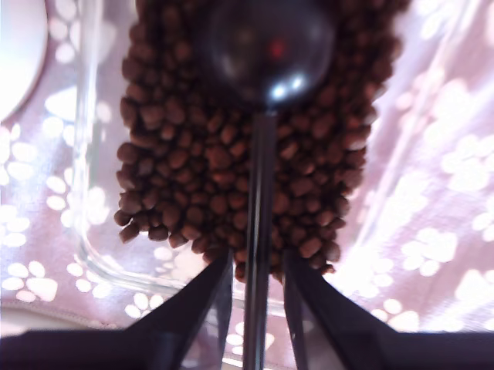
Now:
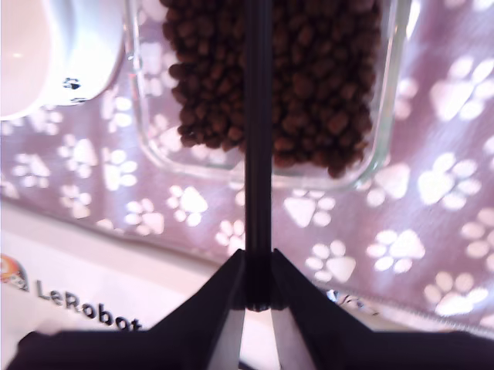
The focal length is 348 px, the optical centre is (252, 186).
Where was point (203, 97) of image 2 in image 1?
[154, 183]
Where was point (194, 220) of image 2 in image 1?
[101, 290]
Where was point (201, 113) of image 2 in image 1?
[150, 204]
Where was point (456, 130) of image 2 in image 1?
[384, 235]
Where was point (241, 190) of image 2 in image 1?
[168, 264]
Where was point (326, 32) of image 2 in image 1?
[310, 154]
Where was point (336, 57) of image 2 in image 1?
[316, 181]
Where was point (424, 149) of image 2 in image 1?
[355, 248]
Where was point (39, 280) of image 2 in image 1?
out of view
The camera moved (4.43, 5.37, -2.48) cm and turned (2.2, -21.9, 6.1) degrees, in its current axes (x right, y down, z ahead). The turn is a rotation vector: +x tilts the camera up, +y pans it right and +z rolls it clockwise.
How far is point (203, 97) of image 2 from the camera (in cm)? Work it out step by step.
In image 1: (154, 183)
Lens distortion: small
With the camera's turn undone = (154, 183) rotated by (-2.2, 21.9, -6.1) degrees = (290, 199)
Disparity in y = 199 - 97 = 102 px
Pixels from centre = 199 - 186 = 13 px
Depth = (focal length * move down - pixels from centre * move ahead) / disparity = (348 * 5.37 - 13 * (-2.48)) / 102 = (1868.76 - (-32.24)) / 102 = 1901 / 102 = 18.6 cm
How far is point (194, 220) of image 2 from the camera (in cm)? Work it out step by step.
In image 1: (101, 290)
Lens distortion: small
With the camera's turn undone = (101, 290) rotated by (-2.2, 21.9, -6.1) degrees = (253, 304)
Disparity in y = 304 - 220 = 84 px
Pixels from centre = 304 - 186 = 118 px
Depth = (focal length * move down - pixels from centre * move ahead) / disparity = (348 * 5.37 - 118 * (-2.48)) / 84 = (1868.76 - (-292.64)) / 84 = 2161.4 / 84 = 25.7 cm
